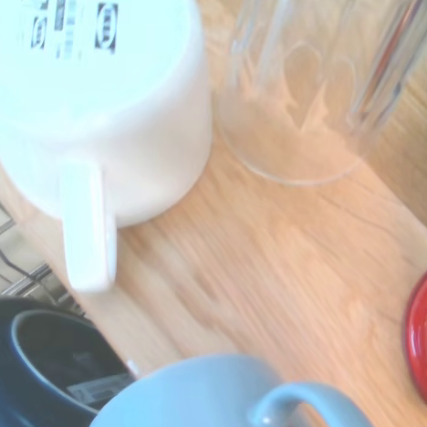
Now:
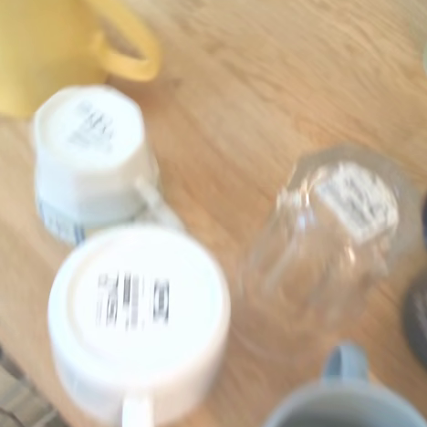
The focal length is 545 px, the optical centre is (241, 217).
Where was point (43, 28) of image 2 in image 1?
out of view
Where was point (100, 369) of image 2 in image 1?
[19, 103]
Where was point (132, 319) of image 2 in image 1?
[66, 48]
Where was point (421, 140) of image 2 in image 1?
out of view
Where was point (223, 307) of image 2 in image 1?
[187, 38]
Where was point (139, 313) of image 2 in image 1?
[75, 40]
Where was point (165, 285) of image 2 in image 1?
[112, 8]
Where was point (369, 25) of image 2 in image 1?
out of view
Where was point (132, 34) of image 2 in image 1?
out of view
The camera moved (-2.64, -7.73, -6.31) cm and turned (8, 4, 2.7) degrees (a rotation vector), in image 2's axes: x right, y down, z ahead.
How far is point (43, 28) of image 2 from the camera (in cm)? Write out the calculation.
Same point in image 1: out of view, so can't triangulate
Estimated depth ≈ 32.9 cm
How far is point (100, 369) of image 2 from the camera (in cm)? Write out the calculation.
Same point in image 1: (19, 103)
Lens distortion: small
Without the rotation = (19, 103) rotated by (-8, -4, -2.7) degrees = (-26, 190)
Parallax in y = 190 − 369 = -179 px
Pixels from centre = 190 − 217 = -27 px
Depth = (focal length × move down − pixels from centre × move ahead) / parallax = (545 × (-7.73) − (-27) × (-6.31)) / (-179) = (-4212.85 − 170.37) / (-179) = -4383.22 / (-179) = 24.5 cm
